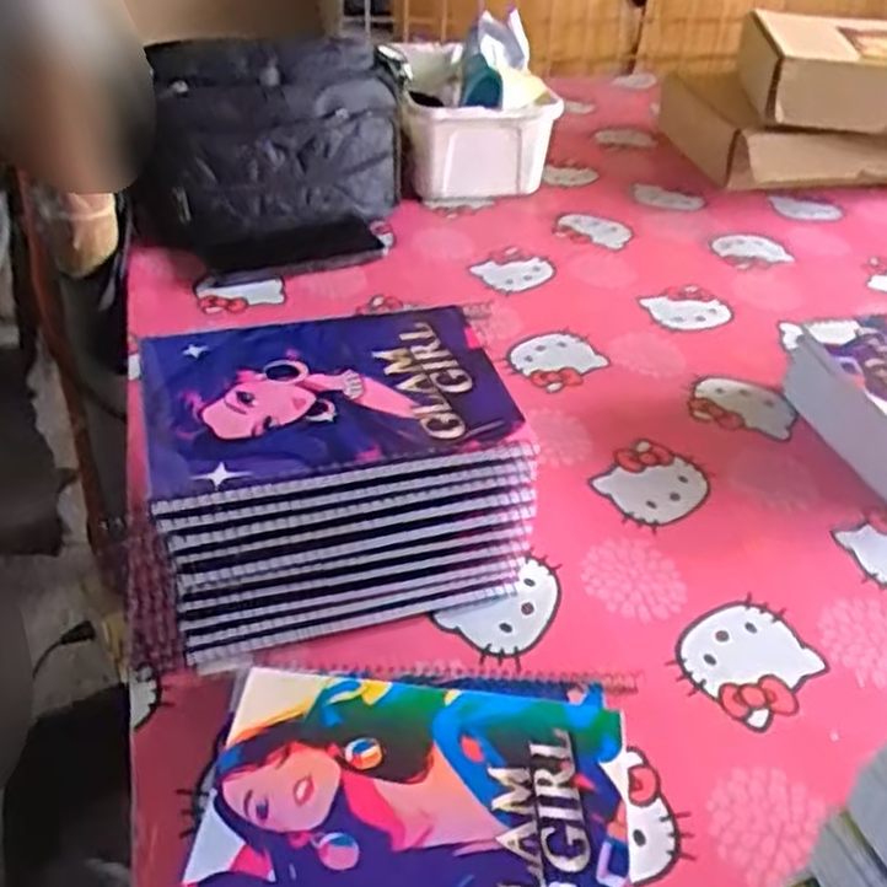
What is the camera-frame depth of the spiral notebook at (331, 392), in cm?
52.6
